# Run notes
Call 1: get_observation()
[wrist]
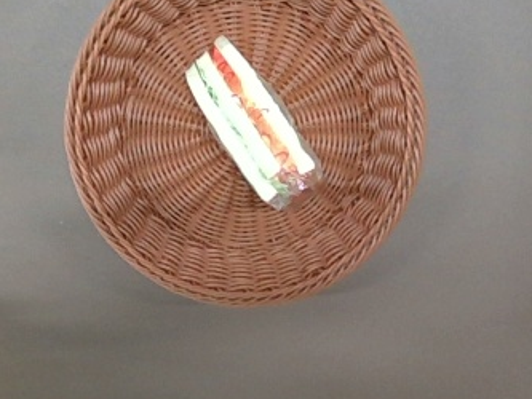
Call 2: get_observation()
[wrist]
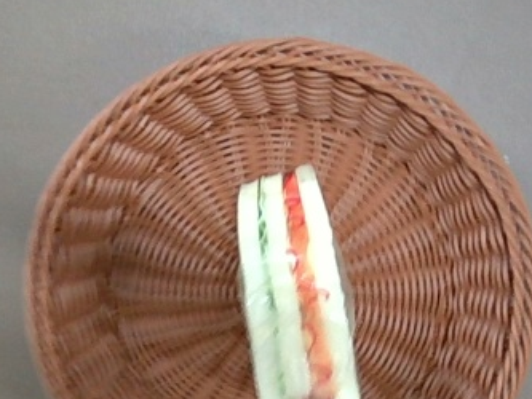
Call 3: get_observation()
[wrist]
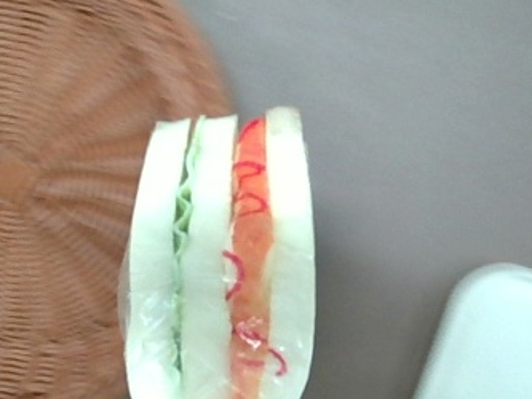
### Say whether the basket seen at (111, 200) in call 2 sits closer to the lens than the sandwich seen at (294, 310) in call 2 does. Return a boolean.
False

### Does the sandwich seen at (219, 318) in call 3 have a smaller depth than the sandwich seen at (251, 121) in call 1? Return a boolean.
True

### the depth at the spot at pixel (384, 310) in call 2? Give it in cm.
38.1 centimetres.

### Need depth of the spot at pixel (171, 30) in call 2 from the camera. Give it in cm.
39.3 centimetres.

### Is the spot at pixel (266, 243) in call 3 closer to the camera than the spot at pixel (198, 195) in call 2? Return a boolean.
True

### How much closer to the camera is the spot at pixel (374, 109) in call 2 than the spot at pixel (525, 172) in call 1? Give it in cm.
23.0 centimetres.

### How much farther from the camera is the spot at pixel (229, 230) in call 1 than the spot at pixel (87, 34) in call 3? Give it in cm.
19.6 centimetres.

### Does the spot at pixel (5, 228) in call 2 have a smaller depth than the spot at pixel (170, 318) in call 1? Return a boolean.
True

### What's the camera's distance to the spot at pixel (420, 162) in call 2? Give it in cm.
37.1 centimetres.

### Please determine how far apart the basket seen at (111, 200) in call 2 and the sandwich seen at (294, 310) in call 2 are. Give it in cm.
14.3 centimetres.

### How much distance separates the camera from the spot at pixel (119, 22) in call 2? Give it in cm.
39.3 centimetres.

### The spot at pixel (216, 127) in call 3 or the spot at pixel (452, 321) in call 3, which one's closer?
The spot at pixel (216, 127) in call 3.

